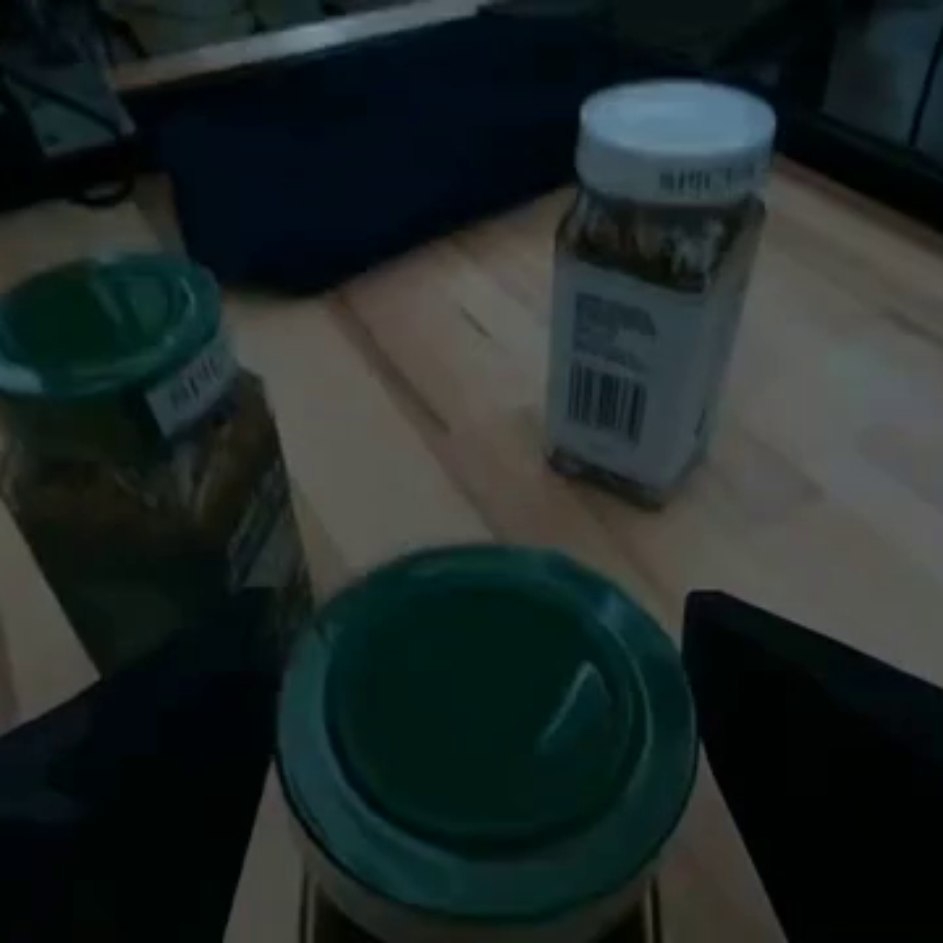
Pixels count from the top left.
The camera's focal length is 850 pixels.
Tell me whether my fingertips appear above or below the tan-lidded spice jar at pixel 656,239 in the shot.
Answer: In the shot, the fingertips are below the tan-lidded spice jar at pixel 656,239.
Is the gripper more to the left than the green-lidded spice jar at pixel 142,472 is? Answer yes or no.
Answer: No
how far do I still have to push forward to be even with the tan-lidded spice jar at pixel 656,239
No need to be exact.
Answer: Looks like 11 centimeters.
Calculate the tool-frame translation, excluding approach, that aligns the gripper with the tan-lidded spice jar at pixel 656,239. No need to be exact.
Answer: It's 5 centimeters to the right and 4 centimeters up in the gripper's frame.
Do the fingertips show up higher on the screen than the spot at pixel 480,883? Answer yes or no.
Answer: Yes.
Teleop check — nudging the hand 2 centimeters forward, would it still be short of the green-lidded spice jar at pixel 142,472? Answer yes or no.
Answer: Yes
